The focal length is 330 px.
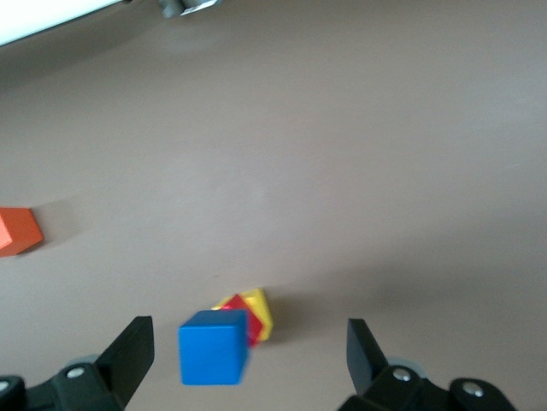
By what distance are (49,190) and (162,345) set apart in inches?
10.28

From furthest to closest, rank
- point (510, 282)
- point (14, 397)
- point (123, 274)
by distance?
point (123, 274) → point (510, 282) → point (14, 397)

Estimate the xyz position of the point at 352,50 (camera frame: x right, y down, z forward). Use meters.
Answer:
(0.096, -0.196, 0.413)

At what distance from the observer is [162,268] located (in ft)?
1.409

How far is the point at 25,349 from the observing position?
0.447 meters

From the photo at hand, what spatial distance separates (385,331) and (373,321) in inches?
0.74

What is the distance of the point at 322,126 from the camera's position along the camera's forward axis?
16.30 inches

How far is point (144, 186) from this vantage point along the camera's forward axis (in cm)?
43.5

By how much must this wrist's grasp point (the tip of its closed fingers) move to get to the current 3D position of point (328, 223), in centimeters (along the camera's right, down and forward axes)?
(7.6, -3.9, 24.6)

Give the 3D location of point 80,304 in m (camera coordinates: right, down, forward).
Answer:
(-0.262, 0.131, 0.440)

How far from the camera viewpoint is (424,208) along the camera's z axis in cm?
39.9

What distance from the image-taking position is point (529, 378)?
0.382 m

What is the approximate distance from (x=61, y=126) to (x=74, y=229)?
143 millimetres

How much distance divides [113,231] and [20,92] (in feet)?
0.782

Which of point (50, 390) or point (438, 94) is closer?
point (50, 390)

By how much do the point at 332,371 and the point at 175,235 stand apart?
0.856 feet

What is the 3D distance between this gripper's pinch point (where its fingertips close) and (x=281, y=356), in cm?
27.9

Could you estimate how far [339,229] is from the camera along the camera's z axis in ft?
1.341

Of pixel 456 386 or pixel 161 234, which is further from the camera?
pixel 161 234

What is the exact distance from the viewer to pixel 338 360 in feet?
1.328

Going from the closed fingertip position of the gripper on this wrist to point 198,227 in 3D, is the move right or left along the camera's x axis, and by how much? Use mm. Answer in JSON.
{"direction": "left", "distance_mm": 88}

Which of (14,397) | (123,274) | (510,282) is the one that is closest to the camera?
(14,397)

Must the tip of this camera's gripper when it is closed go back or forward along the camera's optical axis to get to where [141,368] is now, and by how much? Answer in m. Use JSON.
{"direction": "back", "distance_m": 0.027}

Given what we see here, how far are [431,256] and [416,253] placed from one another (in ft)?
0.057

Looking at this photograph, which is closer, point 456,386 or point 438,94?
point 456,386

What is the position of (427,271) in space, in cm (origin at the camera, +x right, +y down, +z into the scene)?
(18.3, 7.7, 39.7)

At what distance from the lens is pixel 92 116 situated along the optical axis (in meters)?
0.445
